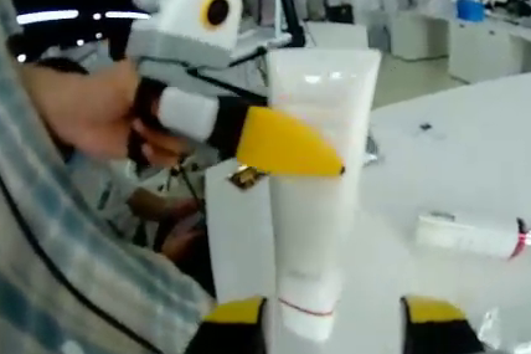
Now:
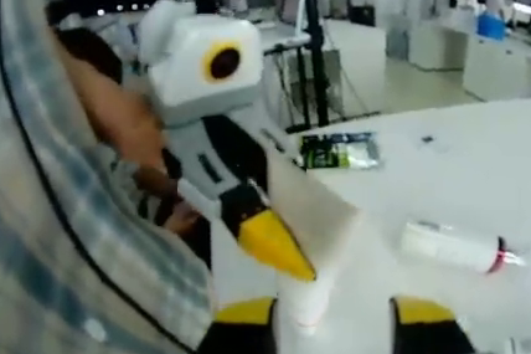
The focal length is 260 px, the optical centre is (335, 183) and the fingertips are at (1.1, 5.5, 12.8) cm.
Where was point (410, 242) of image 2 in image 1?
[424, 235]
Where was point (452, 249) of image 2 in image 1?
[469, 237]
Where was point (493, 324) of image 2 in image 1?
[522, 310]
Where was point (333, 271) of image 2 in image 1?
[339, 270]
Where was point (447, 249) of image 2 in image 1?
[464, 238]
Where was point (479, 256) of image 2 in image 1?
[500, 242]
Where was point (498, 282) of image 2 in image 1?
[520, 266]
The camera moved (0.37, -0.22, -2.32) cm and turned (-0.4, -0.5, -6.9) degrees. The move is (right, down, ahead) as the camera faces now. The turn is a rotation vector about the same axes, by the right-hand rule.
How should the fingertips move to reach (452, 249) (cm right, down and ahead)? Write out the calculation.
In image 1: (469, 237)
Lens distortion: too large to triangulate
Estimated depth ≈ 26.0 cm
Right of the camera ≈ 12.9 cm
Down from the camera ≈ 7.2 cm
Offset = (right, down, depth) - fingertips = (12.9, 7.2, 26.0) - (1.1, 5.5, 12.8) = (11.8, 1.7, 13.2) cm
Is that point where the fingertips would close? no
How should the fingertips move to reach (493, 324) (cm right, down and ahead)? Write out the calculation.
In image 1: (522, 310)
Lens distortion: too large to triangulate
Estimated depth ≈ 20.9 cm
Right of the camera ≈ 16.8 cm
Down from the camera ≈ 15.1 cm
Offset = (right, down, depth) - fingertips = (16.8, 15.1, 20.9) - (1.1, 5.5, 12.8) = (15.7, 9.6, 8.1) cm
Is that point where the fingertips would close? no
